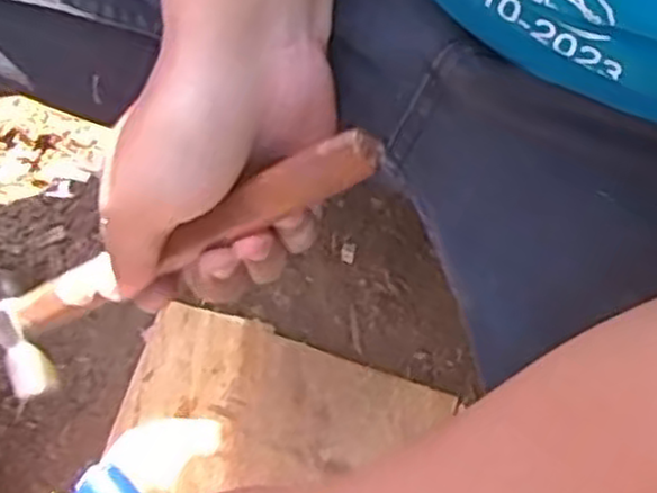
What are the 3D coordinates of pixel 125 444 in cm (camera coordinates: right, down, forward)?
(-11.6, 11.4, 52.4)

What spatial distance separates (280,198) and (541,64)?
0.106 metres

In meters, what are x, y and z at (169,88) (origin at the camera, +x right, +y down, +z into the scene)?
(-0.055, -0.056, 0.305)

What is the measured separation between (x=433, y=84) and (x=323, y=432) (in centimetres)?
24.7

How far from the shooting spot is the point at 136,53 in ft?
1.235

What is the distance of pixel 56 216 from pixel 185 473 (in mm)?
208

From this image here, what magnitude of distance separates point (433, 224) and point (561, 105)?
7.9 cm

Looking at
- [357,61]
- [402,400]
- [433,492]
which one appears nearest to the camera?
[433,492]

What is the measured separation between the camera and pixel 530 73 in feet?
0.962

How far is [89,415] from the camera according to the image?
556 millimetres

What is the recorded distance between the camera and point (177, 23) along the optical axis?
30.5 cm

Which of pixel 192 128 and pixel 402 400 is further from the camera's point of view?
pixel 402 400

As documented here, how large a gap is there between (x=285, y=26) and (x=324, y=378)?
9.73 inches

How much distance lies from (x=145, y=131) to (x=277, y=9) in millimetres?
64

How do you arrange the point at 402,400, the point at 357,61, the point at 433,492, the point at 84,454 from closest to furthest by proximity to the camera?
the point at 433,492 < the point at 357,61 < the point at 402,400 < the point at 84,454

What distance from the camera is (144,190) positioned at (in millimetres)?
312

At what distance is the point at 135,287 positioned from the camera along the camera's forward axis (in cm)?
36.5

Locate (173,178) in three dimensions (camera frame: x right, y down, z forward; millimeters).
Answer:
(-54, -25, 313)

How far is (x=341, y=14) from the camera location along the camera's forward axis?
0.329 meters

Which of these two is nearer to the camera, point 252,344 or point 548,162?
point 548,162

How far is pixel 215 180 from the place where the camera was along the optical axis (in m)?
0.321

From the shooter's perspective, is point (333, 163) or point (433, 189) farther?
point (433, 189)

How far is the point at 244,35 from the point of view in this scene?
306 mm
